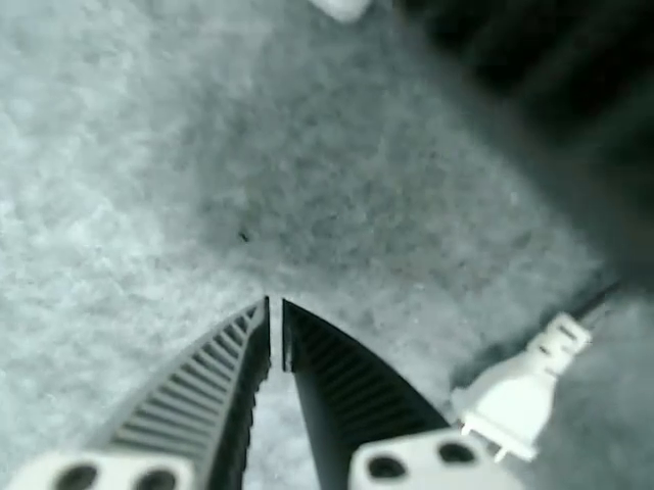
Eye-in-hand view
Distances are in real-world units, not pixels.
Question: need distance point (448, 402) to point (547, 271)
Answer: 48 mm

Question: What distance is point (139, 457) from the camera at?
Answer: 69 mm

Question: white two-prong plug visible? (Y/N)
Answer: Y

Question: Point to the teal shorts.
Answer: not in this picture

